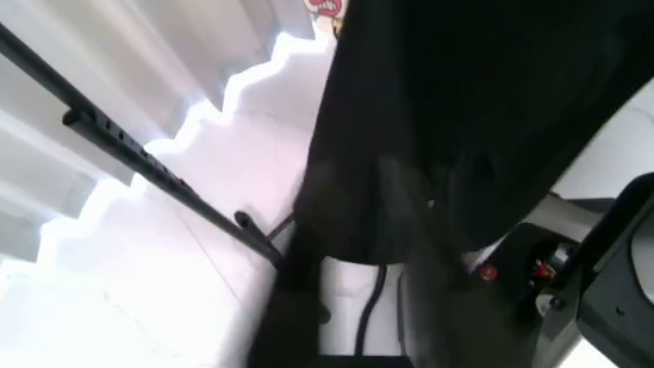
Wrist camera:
Q: Of the two, the surface at (x=275, y=45) and the surface at (x=154, y=341), which is closest to the camera? Answer in JSON.
A: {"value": "surface at (x=154, y=341)"}
Q: farther from camera: the surface at (x=648, y=262) or the surface at (x=387, y=305)? Answer in JSON.
A: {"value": "surface at (x=387, y=305)"}
Q: I'd like the distance from the camera to the surface at (x=623, y=123). Use centimetres. A rough figure will do. Answer in JSON.
A: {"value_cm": 108}
Q: I need to know if the surface at (x=0, y=101) is closer than 250 cm to the camera. Answer in JSON.
A: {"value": true}
Q: The surface at (x=118, y=24): more than 150 cm from the lens or not? Answer in JSON.
A: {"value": false}
Q: Next, the distance between the surface at (x=0, y=101) and the surface at (x=387, y=305). Use centimetres. A rough figure will do. Answer in JSON.
A: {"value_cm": 117}
Q: For the log: distance between the surface at (x=118, y=24) and the surface at (x=154, y=341) (centimetres)? A rough figure will do. Answer in JSON.
A: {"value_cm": 92}
